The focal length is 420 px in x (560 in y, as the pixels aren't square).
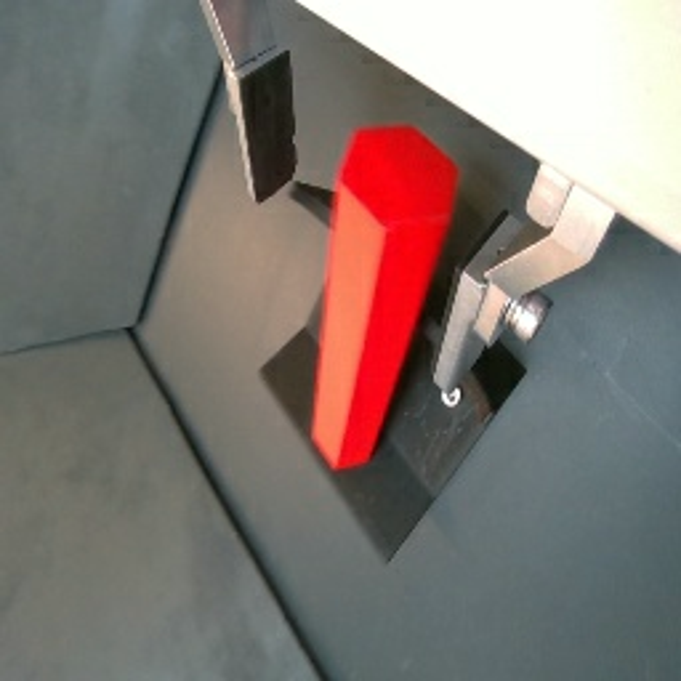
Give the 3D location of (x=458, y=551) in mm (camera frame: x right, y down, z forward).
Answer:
(75, 95, 247)

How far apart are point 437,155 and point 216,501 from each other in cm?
29.2

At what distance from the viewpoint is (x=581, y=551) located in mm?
211

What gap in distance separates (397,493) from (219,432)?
17.5 centimetres

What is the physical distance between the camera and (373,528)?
0.238m

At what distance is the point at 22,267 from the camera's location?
371mm

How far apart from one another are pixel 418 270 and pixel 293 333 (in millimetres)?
173

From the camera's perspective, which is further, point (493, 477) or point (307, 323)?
point (307, 323)

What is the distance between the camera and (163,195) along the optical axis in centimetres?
35.0

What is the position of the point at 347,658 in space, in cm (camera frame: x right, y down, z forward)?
(1.0, 17.4, 30.0)

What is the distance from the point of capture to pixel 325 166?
275 millimetres

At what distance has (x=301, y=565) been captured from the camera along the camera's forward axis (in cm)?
31.7

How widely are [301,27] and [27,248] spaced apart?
28.2 centimetres

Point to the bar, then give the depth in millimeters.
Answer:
[376,293], 143 millimeters

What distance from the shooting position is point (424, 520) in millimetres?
257

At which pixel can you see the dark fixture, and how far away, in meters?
(400, 458), 0.254 meters

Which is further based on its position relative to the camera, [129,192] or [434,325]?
[129,192]

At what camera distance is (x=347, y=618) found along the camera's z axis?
0.297 m

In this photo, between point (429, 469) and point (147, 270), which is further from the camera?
point (147, 270)
